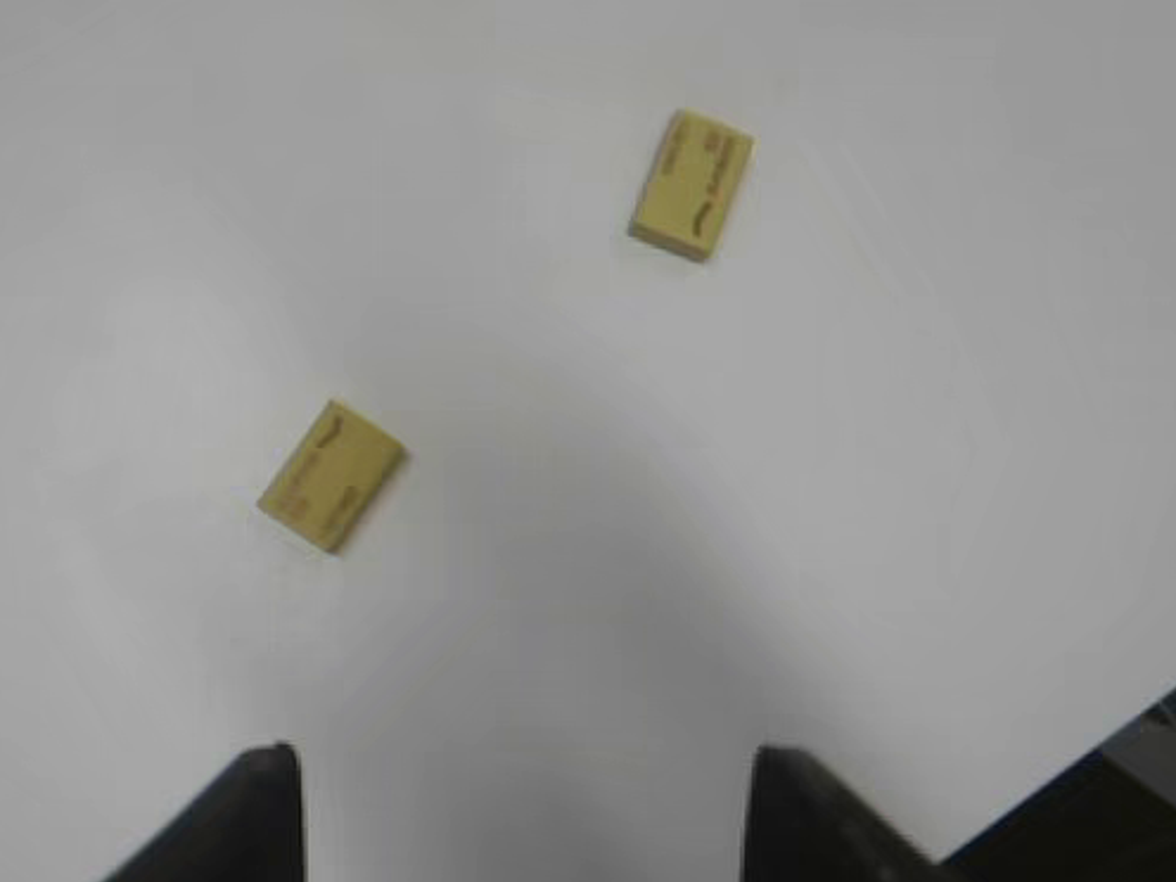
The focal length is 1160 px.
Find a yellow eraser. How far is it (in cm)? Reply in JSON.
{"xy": [702, 157], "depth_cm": 30.5}
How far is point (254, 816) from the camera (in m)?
0.10
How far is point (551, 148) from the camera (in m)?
0.31
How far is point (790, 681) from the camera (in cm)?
30.2
